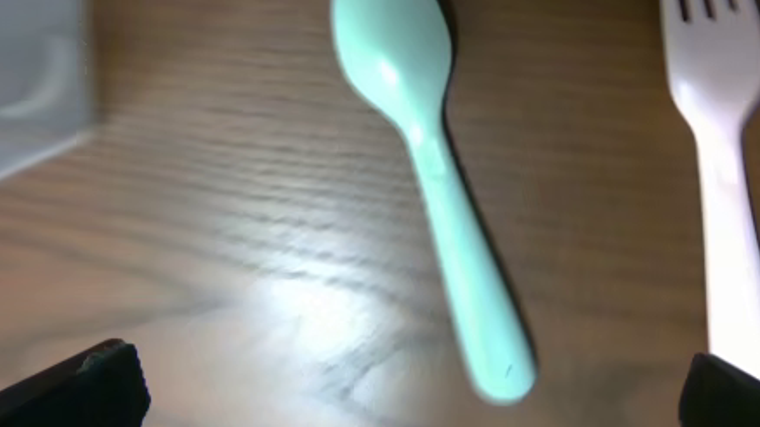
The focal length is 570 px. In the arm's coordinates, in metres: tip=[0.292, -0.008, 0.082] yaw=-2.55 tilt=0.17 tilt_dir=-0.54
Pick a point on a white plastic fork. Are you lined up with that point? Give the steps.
White plastic fork: pixel (715, 49)
Going straight down, the gripper lands at: (427, 217)
Offset right in the picture ≈ 0.081 m
Offset up in the picture ≈ 0.055 m
Picture right, in the arm's axes = (cos(yaw), sin(yaw)) = (cos(-2.55), sin(-2.55)) = (-0.830, -0.558)
Picture up, in the arm's axes = (-sin(yaw), cos(yaw)) = (0.558, -0.830)
Move = offset right × picture right + offset up × picture up = 0.081 × (-0.830, -0.558) + 0.055 × (0.558, -0.830) = (-0.037, -0.091) m
Goal = tip + move = (0.292, -0.008) + (-0.037, -0.091) = (0.255, -0.099) m
Distance to move = √((-0.037)² + (-0.091)²) = 0.098 m
Lined up (within 0.02 m)? 0.098 ≥ 0.02, so no
